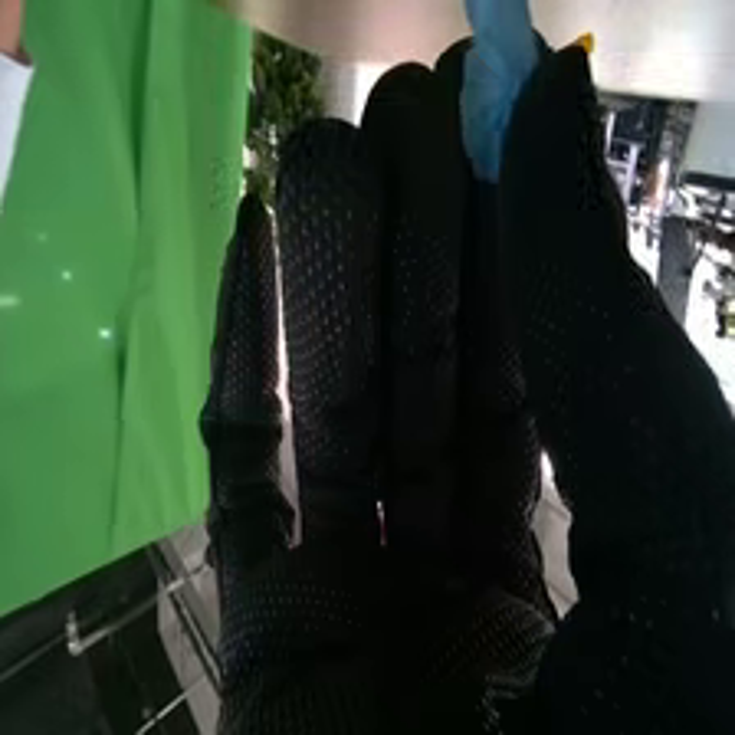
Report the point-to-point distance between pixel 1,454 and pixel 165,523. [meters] 0.51 metres
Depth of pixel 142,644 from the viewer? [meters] 2.30 metres
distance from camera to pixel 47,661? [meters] 2.23 metres
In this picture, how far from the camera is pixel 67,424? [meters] 1.13 metres
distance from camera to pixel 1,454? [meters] 1.05 metres
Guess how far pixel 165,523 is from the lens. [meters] 1.45 metres
